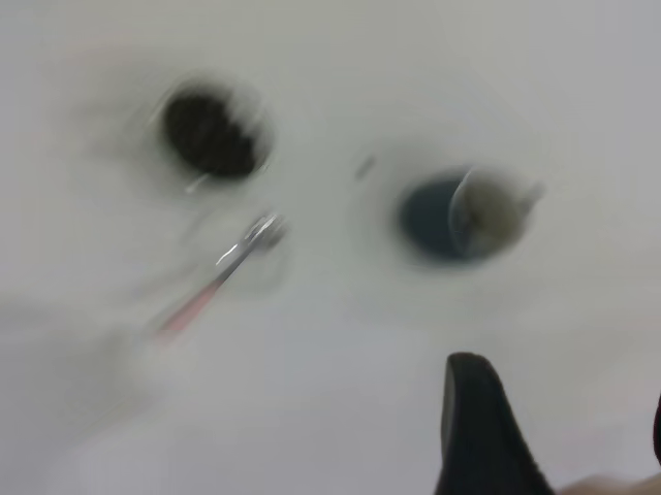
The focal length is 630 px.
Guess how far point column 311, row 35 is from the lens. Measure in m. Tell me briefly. Relative to the camera, point column 311, row 35 sits at a depth of 0.591 m.
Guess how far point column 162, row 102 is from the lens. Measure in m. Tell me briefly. Relative to the camera, point column 162, row 102 sits at a depth of 0.523 m.
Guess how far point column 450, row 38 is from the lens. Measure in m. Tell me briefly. Relative to the camera, point column 450, row 38 sits at a depth of 0.661 m.
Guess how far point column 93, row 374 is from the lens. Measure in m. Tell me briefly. Relative to the camera, point column 93, row 374 sits at a depth of 0.479 m.
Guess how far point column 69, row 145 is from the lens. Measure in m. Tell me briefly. Relative to the camera, point column 69, row 145 sits at a depth of 0.489 m.
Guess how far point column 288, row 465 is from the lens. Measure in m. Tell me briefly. Relative to the camera, point column 288, row 465 sits at a depth of 0.532 m.
